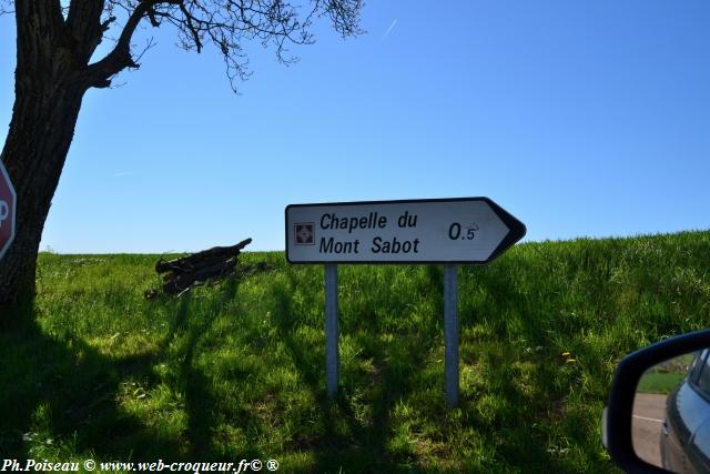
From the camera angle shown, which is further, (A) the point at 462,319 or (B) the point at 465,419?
(A) the point at 462,319

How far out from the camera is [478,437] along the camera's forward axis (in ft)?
14.7

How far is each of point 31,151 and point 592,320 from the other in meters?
8.02

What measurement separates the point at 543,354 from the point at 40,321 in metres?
6.88

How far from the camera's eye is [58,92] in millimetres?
9172

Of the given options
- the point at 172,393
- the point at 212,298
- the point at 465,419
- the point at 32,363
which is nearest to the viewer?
the point at 465,419

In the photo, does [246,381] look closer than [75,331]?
Yes

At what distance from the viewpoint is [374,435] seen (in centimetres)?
470

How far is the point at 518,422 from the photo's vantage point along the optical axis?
4656 mm

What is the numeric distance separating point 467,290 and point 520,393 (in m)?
1.96

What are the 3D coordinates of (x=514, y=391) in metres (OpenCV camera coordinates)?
(1.30, 1.26, 5.02)

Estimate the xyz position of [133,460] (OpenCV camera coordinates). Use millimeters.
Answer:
(-1667, 1680, 4617)

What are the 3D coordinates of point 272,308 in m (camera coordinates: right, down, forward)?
(-1.02, 0.88, 7.59)

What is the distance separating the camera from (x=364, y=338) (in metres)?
6.36

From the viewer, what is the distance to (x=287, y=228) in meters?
5.84

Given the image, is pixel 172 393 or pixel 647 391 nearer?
pixel 647 391

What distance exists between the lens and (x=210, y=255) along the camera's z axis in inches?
437

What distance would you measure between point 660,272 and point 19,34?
9.39m

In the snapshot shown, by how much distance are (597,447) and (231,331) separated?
4278 millimetres

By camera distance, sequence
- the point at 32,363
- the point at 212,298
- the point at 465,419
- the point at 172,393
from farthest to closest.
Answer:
the point at 212,298 > the point at 32,363 > the point at 172,393 > the point at 465,419

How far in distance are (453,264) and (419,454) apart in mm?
1611

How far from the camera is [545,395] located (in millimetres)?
4918

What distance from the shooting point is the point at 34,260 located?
9477 millimetres
